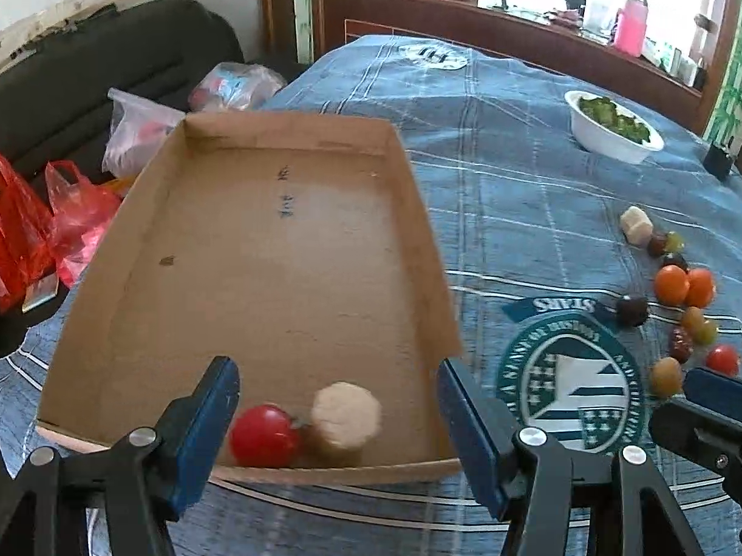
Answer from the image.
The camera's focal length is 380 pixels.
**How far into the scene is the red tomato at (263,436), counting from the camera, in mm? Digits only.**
144

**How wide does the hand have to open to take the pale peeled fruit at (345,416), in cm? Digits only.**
3.1

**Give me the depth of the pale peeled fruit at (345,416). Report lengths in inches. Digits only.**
5.9

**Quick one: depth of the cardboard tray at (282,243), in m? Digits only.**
0.257

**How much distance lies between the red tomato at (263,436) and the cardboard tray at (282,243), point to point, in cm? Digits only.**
14.3

